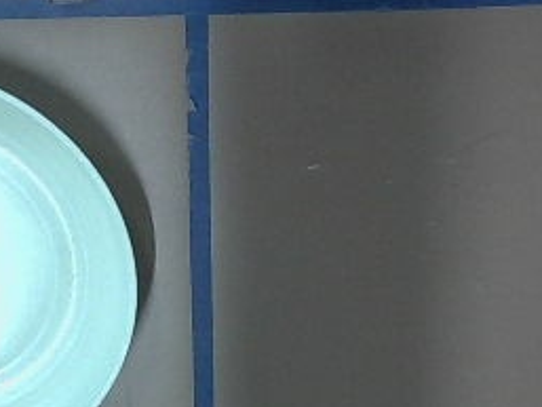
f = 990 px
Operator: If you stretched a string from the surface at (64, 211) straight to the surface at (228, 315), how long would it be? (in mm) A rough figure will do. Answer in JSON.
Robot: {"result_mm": 92}
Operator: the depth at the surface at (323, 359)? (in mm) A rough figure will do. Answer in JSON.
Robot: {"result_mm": 473}
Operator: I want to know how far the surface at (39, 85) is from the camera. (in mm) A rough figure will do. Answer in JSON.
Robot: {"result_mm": 427}
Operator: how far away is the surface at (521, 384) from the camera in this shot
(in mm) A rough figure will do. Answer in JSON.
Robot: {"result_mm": 484}
